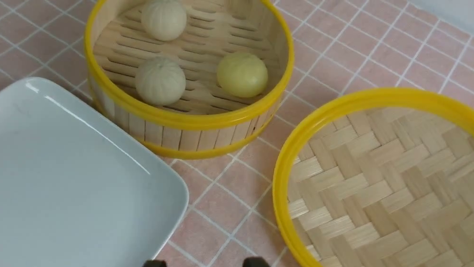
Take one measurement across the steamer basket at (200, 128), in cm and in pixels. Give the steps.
Physical span ≈ 20.7 cm
Opposite edges: (88, 79), (288, 79)
Apparent span = 288 - 88 = 200 px
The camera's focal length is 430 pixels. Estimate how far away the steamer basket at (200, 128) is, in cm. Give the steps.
Depth = focal length * physical span / apparent span = 430 * 20.7 / 200 = 44.5 cm
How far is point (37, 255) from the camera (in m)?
0.393
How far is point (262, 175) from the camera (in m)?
0.464
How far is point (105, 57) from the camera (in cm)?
48.6
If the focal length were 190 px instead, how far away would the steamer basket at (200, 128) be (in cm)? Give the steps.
Depth = focal length * physical span / apparent span = 190 * 20.7 / 200 = 19.7 cm
